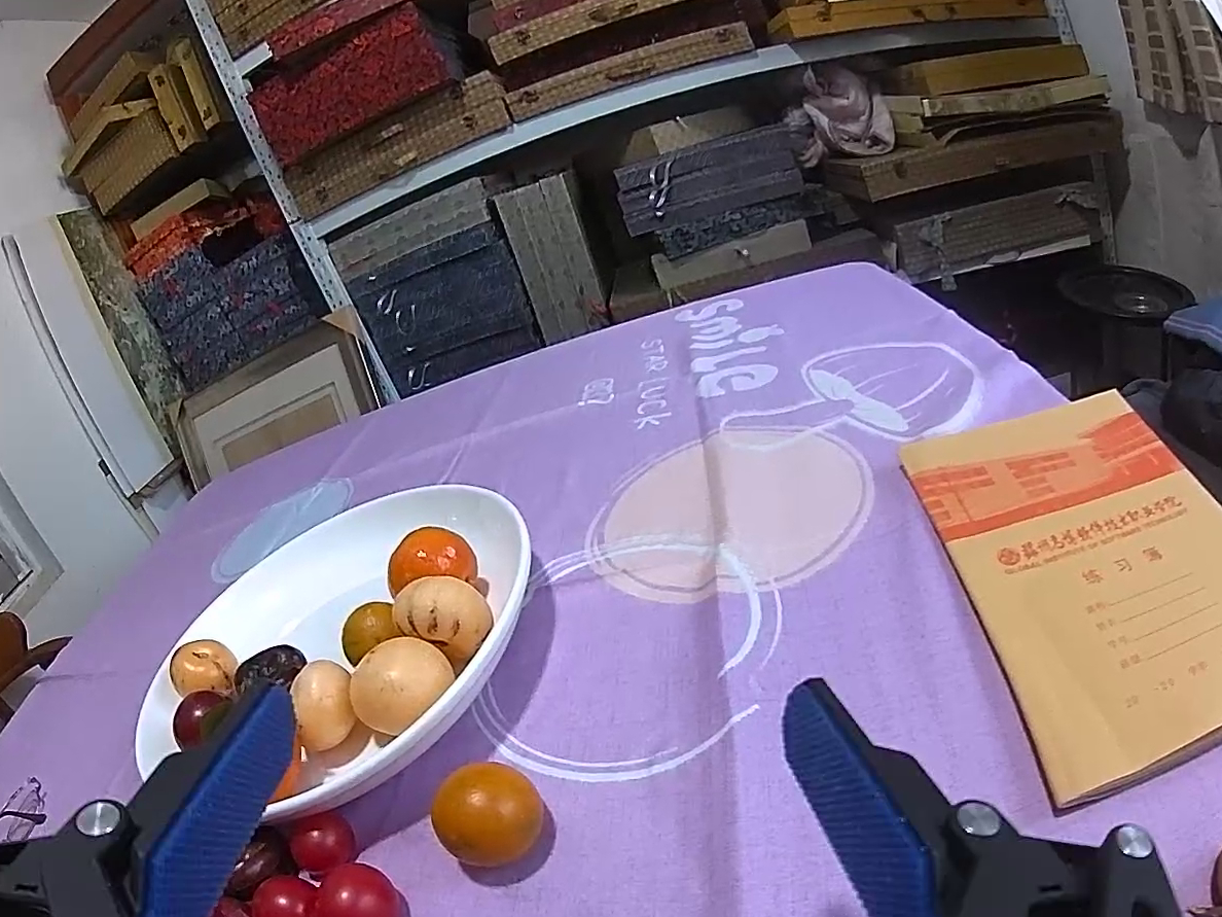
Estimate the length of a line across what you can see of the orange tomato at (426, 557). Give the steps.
True size ≈ 4.4 cm
Opposite edges: (387, 564), (472, 551)
Size in the image = √((472 − 387)² + (564 − 551)²) = 86 px
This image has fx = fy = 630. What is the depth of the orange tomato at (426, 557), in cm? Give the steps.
Depth = focal length × true size / size in the image = 630 × 4.4 / 86 = 32.2 cm
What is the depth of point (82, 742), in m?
0.393
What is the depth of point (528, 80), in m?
1.111
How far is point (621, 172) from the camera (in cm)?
118.8
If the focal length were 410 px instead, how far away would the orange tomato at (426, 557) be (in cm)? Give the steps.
Depth = focal length × true size / size in the image = 410 × 4.4 / 86 = 21.0 cm
